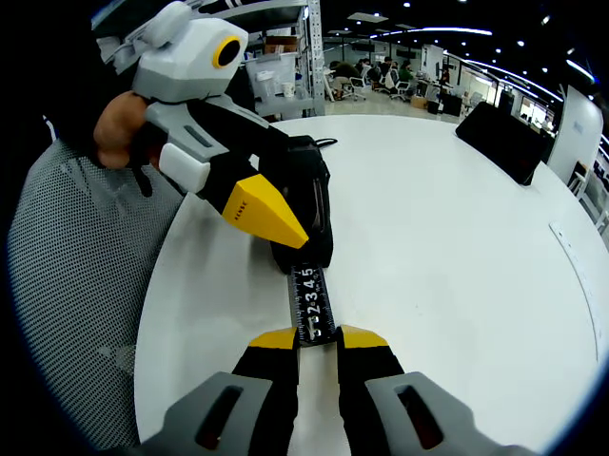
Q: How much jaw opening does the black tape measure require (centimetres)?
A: The width of the black tape measure is 2.3 cm.
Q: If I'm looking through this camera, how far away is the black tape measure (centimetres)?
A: The black tape measure is at a depth of 11.9 cm.
